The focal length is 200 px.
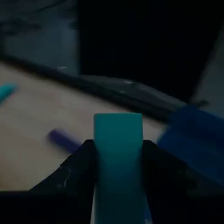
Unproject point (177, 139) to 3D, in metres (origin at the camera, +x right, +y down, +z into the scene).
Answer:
(0.113, 0.048, 0.358)

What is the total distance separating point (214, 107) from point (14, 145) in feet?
5.893

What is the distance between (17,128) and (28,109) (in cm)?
5.2

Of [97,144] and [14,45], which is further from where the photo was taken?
[14,45]

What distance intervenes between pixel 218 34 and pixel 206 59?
0.568 ft

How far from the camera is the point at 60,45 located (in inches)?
96.70

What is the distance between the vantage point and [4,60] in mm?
520

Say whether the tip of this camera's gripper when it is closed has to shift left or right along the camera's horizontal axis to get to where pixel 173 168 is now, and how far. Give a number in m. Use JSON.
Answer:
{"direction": "right", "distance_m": 0.019}

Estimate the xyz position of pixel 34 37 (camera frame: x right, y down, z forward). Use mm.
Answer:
(-1019, -975, 2593)

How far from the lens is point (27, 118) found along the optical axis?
383 millimetres

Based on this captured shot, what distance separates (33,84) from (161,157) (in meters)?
0.440

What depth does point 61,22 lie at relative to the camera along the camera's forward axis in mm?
3042

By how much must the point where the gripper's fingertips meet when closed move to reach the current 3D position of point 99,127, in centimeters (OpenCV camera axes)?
(-0.9, -1.2, -1.3)

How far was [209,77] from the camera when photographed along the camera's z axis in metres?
2.144

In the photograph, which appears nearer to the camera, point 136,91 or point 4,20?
point 136,91

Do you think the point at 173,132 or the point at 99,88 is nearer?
the point at 173,132

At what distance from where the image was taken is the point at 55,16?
126.12 inches

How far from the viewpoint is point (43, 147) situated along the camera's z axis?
1.102 feet

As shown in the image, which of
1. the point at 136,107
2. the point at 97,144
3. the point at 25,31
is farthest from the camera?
the point at 25,31

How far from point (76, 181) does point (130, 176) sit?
0.038 m

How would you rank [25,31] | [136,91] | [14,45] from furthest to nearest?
[25,31] > [14,45] > [136,91]

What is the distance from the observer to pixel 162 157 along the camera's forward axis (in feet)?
0.272

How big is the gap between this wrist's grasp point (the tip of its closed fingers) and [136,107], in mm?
311

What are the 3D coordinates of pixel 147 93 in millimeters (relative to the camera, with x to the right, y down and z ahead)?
(316, -163, 1838)

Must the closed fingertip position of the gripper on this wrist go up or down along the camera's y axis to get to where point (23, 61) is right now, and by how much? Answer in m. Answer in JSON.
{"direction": "up", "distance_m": 0.148}

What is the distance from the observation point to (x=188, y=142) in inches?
14.09

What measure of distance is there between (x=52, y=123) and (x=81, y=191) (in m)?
0.335
